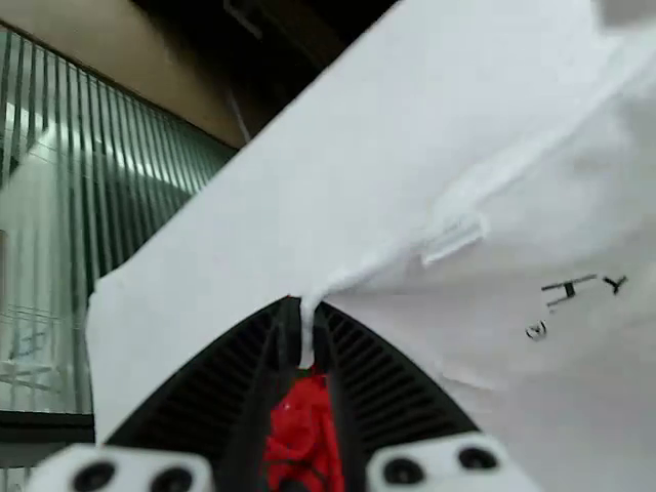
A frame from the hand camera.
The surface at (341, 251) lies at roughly 42.6 cm from the camera.
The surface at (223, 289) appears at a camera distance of 50.8 cm.
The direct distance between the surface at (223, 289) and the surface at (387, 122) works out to 24.7 cm.
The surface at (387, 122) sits 44.3 cm from the camera.
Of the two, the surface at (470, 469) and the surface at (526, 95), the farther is the surface at (526, 95).
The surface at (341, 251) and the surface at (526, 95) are 19.8 cm apart.
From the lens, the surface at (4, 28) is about 104.3 cm away.
